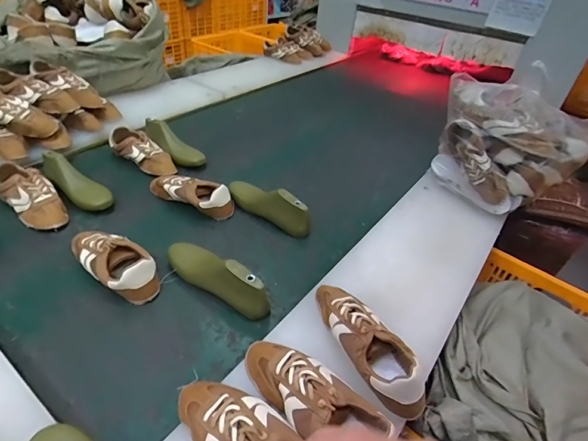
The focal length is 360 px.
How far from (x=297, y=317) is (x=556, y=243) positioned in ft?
3.88

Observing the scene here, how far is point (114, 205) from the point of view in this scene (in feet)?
3.02

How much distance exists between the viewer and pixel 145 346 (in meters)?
0.64

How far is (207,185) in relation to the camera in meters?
0.93

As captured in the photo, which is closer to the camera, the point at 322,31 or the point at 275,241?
the point at 275,241

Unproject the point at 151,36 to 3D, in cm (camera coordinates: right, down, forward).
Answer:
(-51.7, -66.9, 132.4)

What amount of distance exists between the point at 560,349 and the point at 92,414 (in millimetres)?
915

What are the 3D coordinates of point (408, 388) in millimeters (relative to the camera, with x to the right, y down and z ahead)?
(152, 224, 485)

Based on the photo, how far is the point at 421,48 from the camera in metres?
2.07

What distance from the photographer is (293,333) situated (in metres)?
0.65

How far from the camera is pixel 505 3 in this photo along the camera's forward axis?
5.768 feet

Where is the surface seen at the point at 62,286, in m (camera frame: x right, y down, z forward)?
(-0.446, 0.128, 0.702)

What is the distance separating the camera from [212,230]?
866mm

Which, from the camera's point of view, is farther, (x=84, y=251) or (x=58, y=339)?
(x=84, y=251)

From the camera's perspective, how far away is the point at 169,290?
0.73 meters

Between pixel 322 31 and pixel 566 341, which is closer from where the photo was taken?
pixel 566 341

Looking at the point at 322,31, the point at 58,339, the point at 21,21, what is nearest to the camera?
the point at 58,339

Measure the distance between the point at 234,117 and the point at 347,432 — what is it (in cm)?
128.4

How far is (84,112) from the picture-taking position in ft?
3.60

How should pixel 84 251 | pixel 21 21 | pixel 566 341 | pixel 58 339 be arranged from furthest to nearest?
pixel 21 21 → pixel 566 341 → pixel 84 251 → pixel 58 339

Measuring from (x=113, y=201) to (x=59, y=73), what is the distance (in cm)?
52.7

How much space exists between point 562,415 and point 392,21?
194.8cm

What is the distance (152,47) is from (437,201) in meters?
1.13
